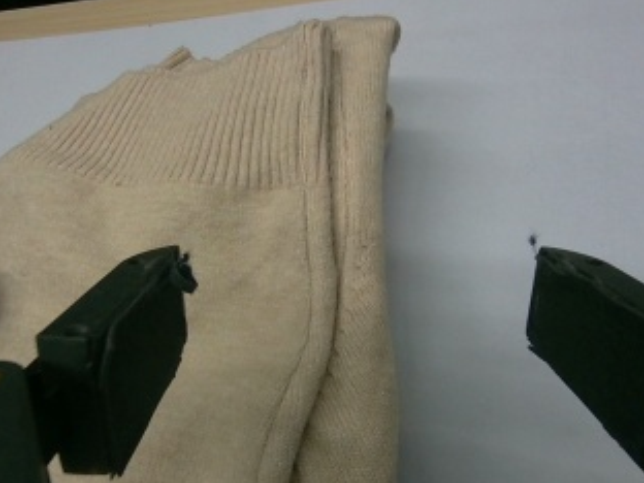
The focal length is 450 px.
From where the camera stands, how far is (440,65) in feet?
0.81

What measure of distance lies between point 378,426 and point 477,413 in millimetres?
50

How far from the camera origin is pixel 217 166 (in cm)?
16.3

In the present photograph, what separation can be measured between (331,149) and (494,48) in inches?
5.59

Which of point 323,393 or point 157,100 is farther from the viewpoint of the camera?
point 157,100

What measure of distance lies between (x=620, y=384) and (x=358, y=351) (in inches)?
2.65

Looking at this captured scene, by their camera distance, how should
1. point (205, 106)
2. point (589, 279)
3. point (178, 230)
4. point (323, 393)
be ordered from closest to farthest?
1. point (589, 279)
2. point (323, 393)
3. point (178, 230)
4. point (205, 106)

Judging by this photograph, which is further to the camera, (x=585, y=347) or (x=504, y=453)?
(x=504, y=453)

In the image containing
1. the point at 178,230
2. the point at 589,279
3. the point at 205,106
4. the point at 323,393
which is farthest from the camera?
the point at 205,106

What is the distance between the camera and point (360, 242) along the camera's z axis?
0.474 ft

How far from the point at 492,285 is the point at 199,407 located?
0.372 ft

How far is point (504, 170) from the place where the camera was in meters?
0.20

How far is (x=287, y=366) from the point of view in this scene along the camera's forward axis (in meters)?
0.12

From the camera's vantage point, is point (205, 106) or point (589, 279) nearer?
point (589, 279)

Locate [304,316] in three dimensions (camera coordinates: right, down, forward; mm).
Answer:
(-5, 23, 137)

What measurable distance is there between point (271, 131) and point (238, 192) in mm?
26

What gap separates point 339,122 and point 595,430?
0.13m

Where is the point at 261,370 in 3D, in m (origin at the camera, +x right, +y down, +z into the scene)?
(-0.017, 0.037, 0.127)

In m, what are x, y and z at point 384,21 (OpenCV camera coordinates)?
(0.024, -0.085, 0.173)

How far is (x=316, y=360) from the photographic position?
0.12 metres

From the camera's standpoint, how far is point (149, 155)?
6.97 inches

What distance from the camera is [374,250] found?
144 millimetres

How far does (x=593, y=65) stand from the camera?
220mm
